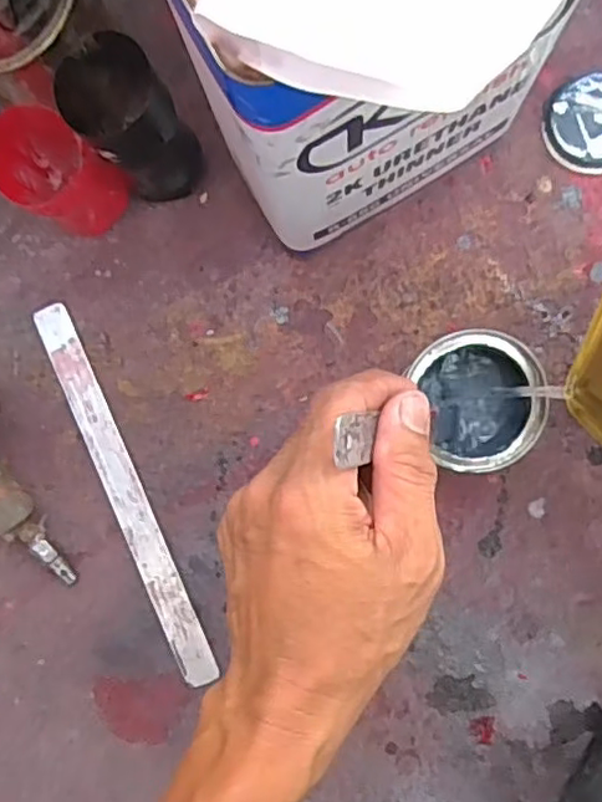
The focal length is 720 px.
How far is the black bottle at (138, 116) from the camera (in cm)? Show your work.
Opposite edges: (85, 38), (185, 198)
True size ≈ 11.3 cm
Apparent size = √((185 − 85)² + (198 − 38)²) = 189 px
Depth = focal length × true size / apparent size = 720 × 11.3 / 189 = 43.0 cm
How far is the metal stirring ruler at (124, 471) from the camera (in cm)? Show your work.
Opposite edges: (47, 307), (206, 684)
True size ≈ 28.7 cm
Apparent size = √((206 − 47)² + (684 − 307)²) = 409 px
Depth = focal length × true size / apparent size = 720 × 28.7 / 409 = 50.5 cm
